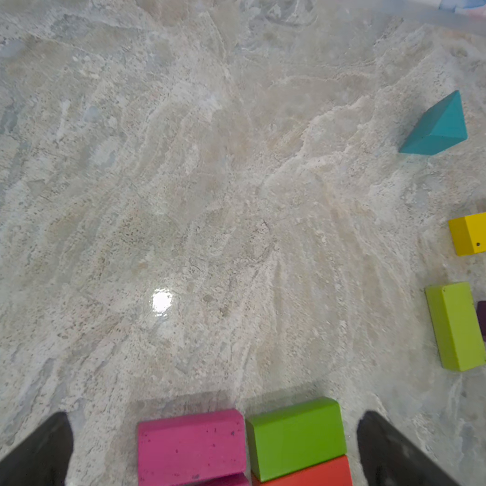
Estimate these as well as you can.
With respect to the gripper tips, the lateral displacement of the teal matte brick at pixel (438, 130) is 17.3 cm right.
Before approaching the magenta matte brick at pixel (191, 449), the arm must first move 1.4 cm left and 8.3 cm down.
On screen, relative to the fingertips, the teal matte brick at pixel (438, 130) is higher.
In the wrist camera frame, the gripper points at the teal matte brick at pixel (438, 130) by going up.
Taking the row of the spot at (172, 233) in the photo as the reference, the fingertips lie below it.
